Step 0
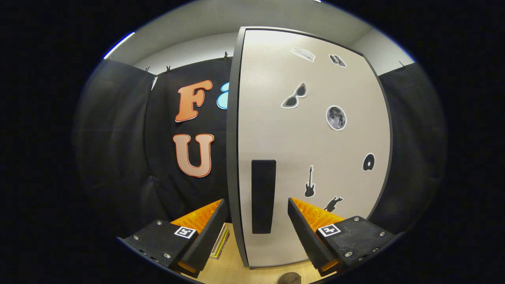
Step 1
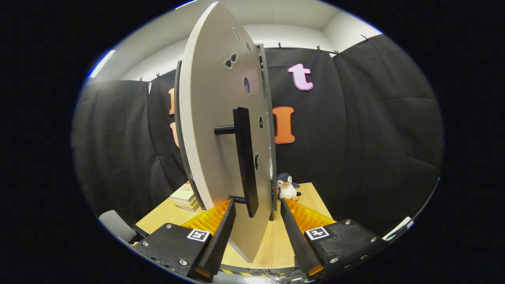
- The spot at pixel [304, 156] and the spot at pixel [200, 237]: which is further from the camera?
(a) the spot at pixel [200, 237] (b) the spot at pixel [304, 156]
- (b) the spot at pixel [304, 156]
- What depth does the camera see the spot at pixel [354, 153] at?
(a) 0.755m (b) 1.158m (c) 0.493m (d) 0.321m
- (a) 0.755m
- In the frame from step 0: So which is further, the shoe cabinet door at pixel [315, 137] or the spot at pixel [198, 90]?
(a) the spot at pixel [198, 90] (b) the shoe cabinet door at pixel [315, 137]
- (a) the spot at pixel [198, 90]
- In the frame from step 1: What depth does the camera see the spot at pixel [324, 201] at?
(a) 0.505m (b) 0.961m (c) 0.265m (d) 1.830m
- (b) 0.961m
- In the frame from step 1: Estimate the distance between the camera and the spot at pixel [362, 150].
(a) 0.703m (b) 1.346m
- (a) 0.703m
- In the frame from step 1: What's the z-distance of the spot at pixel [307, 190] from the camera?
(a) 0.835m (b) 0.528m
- (a) 0.835m
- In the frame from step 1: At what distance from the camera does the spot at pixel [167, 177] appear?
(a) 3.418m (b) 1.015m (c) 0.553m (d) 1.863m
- (b) 1.015m
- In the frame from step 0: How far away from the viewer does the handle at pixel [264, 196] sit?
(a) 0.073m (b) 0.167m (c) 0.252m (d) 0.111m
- (b) 0.167m
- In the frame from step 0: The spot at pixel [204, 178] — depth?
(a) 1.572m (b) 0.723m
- (b) 0.723m
